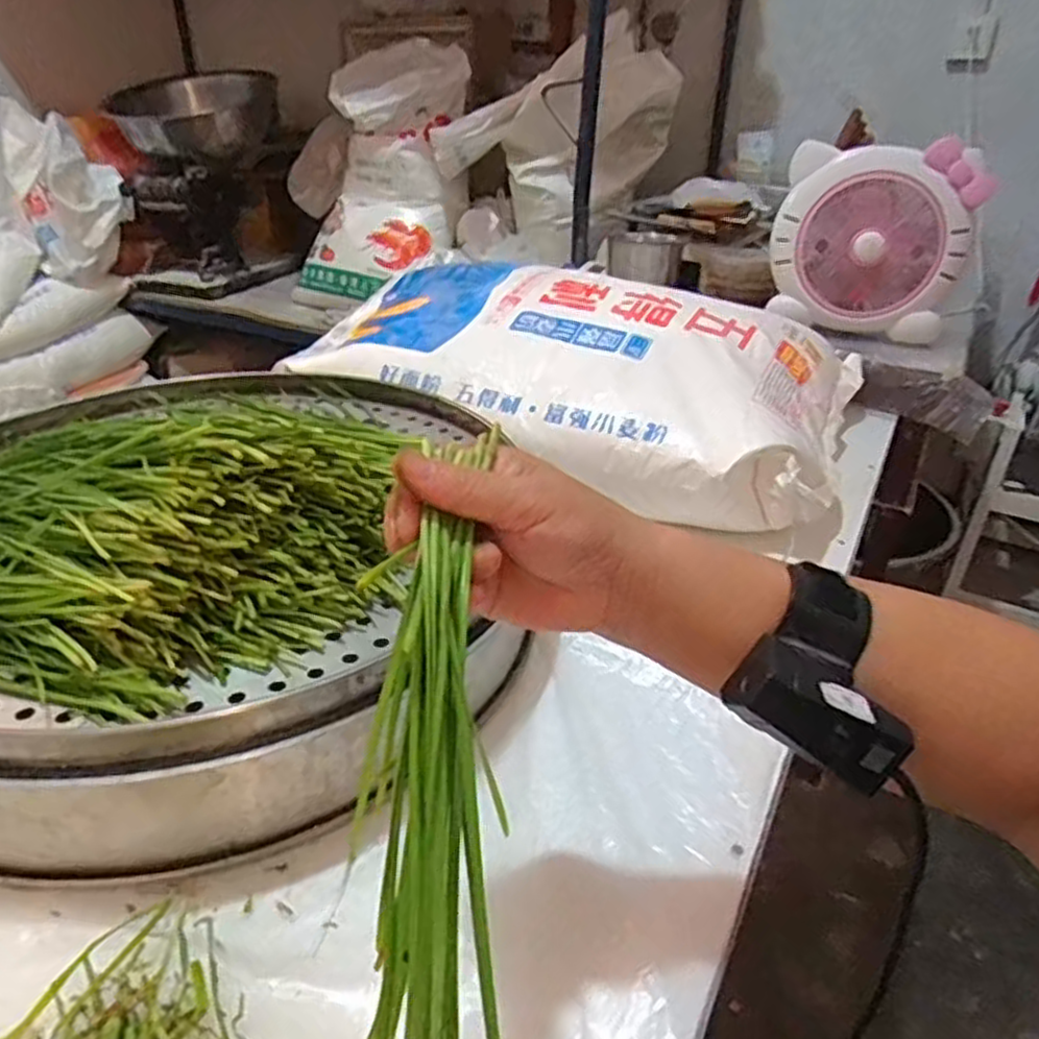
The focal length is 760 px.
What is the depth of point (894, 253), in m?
1.029
